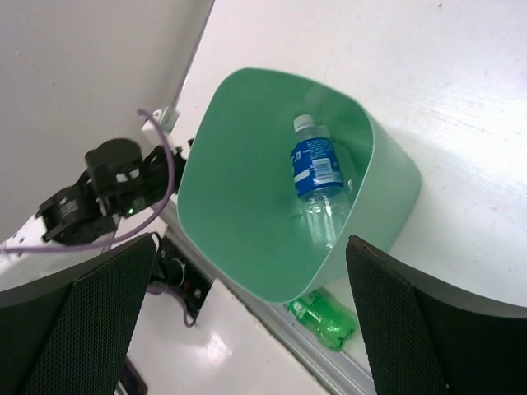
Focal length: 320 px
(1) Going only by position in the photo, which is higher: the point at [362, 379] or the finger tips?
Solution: The finger tips
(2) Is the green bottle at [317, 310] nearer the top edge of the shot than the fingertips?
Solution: No
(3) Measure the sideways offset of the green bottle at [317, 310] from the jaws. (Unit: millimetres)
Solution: Right: 89 mm
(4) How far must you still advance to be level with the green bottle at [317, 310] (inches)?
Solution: About 4.1 in
